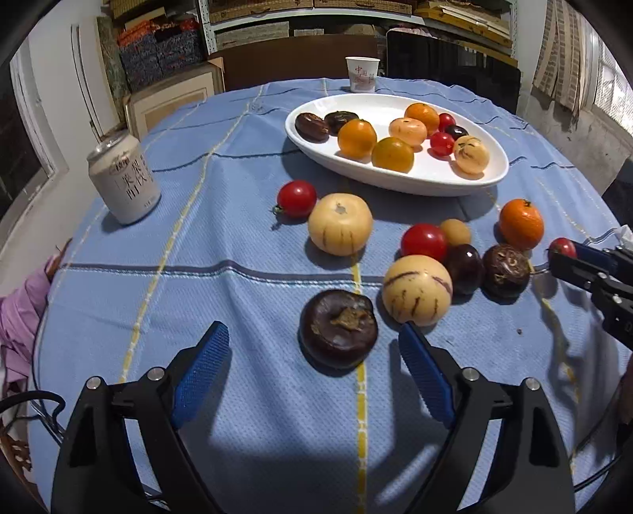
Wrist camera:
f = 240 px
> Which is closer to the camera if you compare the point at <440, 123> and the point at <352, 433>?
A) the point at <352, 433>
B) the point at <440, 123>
A)
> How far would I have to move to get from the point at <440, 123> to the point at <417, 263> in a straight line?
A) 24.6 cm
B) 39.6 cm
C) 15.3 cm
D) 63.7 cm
A)
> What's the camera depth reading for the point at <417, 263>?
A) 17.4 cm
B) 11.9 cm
B)
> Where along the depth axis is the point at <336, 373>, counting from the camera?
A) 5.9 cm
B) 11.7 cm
B)
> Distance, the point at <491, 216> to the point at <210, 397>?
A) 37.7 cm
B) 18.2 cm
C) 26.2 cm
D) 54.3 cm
C)
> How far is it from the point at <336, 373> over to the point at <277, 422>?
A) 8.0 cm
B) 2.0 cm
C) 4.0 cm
C)
